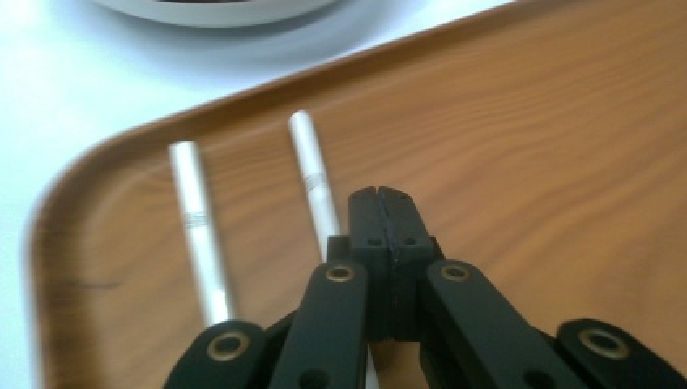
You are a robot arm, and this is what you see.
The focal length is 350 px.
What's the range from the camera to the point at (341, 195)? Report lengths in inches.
4.8

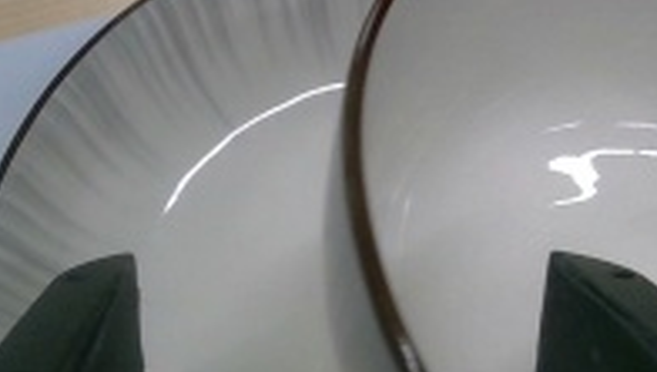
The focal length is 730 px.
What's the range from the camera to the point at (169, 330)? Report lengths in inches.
5.4

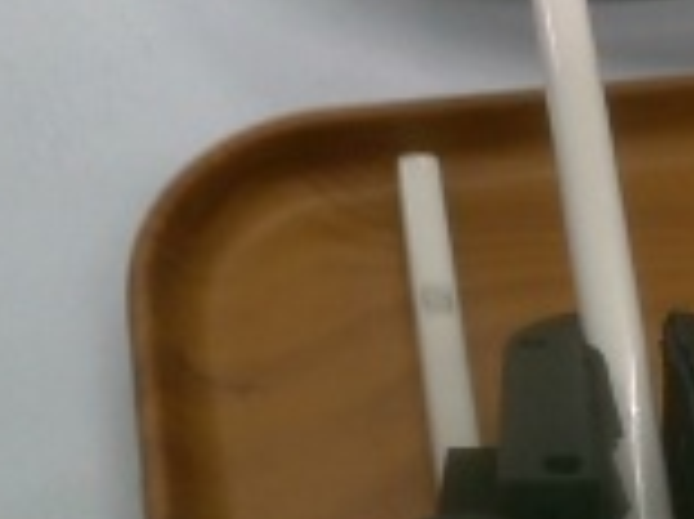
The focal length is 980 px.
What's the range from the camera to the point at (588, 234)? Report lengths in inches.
4.1

